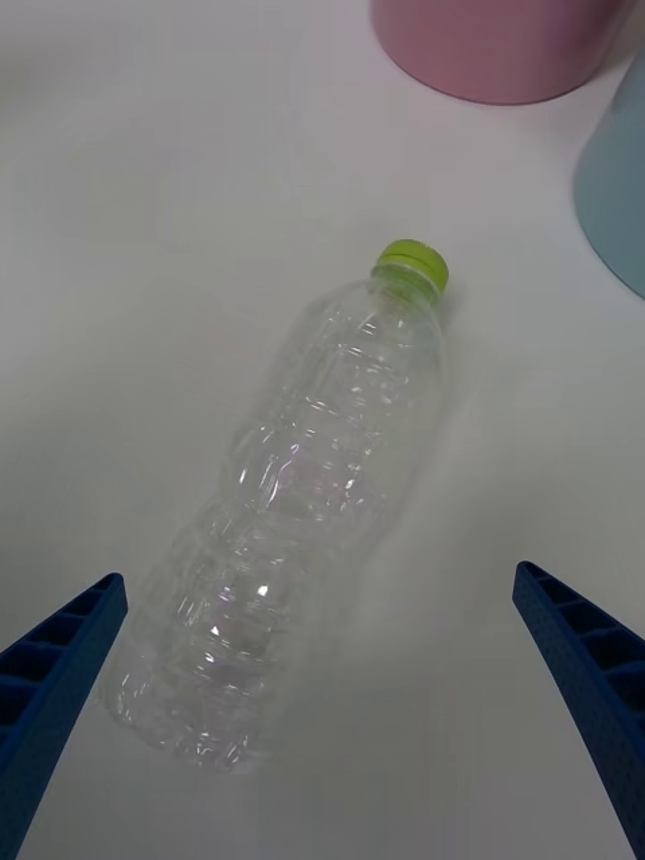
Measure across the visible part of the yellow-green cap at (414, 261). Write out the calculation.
True size ≈ 2.9 cm
Edge pixels: (384, 250), (448, 274)
Apparent size = √((448 − 384)² + (274 − 250)²) = 68 px
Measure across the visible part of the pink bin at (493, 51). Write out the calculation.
True size ≈ 12.1 cm
Edge pixels: (387, 51), (606, 51)
Apparent size = 606 − 387 = 219 px
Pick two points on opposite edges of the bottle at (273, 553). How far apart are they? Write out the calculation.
True size ≈ 20.0 cm
Edge pixels: (160, 748), (443, 263)
Apparent size = √((443 − 160)² + (748 − 263)²) = 562 px
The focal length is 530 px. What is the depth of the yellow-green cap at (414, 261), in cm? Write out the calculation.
Distance = focal length × true size ÷ apparent size = 530 × 2.9 ÷ 68 = 22.6 cm
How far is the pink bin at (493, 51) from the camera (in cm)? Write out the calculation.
Distance = focal length × true size ÷ apparent size = 530 × 12.1 ÷ 219 = 29.3 cm
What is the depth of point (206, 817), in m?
0.192
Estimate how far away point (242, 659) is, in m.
0.165
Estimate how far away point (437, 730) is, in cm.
20.1
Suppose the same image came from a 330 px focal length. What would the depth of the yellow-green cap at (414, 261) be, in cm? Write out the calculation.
Distance = focal length × true size ÷ apparent size = 330 × 2.9 ÷ 68 = 14.1 cm
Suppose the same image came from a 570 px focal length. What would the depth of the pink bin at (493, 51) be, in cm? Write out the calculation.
Distance = focal length × true size ÷ apparent size = 570 × 12.1 ÷ 219 = 31.5 cm
